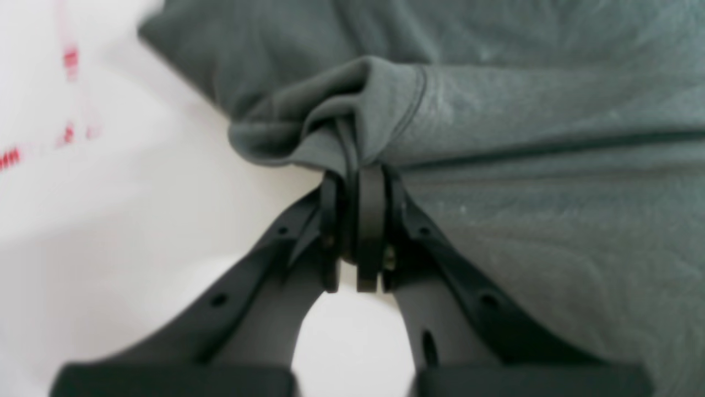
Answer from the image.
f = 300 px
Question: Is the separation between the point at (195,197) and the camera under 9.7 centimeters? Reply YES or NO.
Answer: NO.

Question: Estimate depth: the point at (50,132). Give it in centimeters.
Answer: About 16.7 centimeters.

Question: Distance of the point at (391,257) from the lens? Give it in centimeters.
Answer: About 9.8 centimeters.

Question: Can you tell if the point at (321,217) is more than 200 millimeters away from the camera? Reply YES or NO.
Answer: NO.

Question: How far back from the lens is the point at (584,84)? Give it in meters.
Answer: About 0.159 meters.

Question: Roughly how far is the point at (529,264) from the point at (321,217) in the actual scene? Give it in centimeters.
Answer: About 13.2 centimeters.

